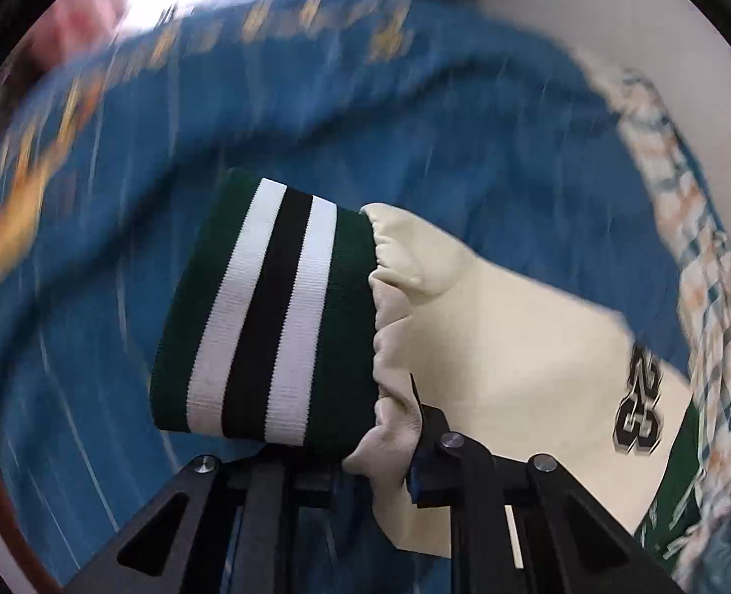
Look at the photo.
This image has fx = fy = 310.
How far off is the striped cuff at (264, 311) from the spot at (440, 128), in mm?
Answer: Just about 178 mm.
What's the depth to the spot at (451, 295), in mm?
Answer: Approximately 154 mm.
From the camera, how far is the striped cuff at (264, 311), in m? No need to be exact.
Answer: Its depth is about 0.08 m.
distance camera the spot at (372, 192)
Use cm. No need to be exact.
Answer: The spot at (372, 192) sits about 16 cm away.
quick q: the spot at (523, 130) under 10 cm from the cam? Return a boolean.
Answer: false
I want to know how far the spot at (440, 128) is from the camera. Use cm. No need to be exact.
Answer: 18 cm from the camera.
